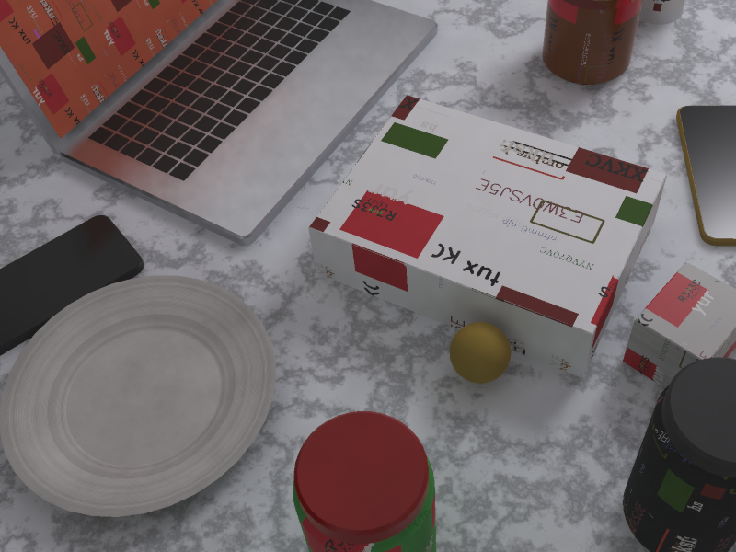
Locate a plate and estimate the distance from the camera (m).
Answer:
(137,396), 0.652 m

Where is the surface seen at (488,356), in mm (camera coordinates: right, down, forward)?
(81, 55, 613)

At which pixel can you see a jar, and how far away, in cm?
(365, 487), 45.9 cm

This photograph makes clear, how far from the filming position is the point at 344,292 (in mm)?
702

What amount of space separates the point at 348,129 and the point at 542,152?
7.32 inches

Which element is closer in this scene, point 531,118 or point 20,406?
point 20,406

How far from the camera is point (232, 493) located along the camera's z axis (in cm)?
60.5

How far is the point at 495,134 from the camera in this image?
717 millimetres

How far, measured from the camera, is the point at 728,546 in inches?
21.18

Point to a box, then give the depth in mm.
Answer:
[489, 229], 657 mm

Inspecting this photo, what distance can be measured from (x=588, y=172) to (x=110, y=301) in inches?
14.84

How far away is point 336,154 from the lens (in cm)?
79.5

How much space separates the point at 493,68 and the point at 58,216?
1.366ft

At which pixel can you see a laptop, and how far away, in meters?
(204, 93), 0.838 meters

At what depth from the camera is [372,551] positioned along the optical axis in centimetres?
45.8

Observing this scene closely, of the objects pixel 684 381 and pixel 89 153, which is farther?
pixel 89 153

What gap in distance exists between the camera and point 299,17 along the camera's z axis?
2.945 ft

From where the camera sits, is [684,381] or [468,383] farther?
[468,383]

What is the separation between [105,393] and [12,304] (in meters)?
0.119

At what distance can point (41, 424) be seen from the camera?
0.636 m

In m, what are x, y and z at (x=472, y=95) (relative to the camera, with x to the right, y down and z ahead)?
(0.096, -0.166, 0.830)
